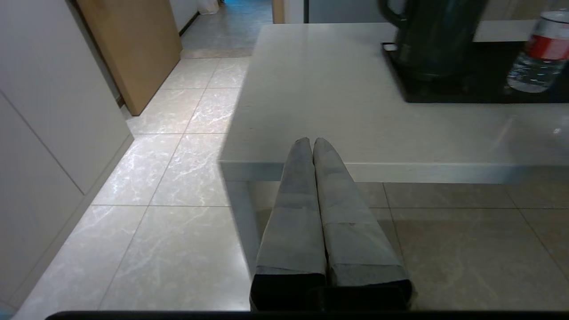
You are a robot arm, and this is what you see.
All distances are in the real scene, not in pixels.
line length the spot at (543, 234) to the spot at (496, 142) ... 1.20 metres.
Euclidean the spot at (356, 57)–the spot at (89, 25) ... 1.71 metres.
3D dist the spot at (131, 130) to the spot at (197, 247) ... 1.09 metres.
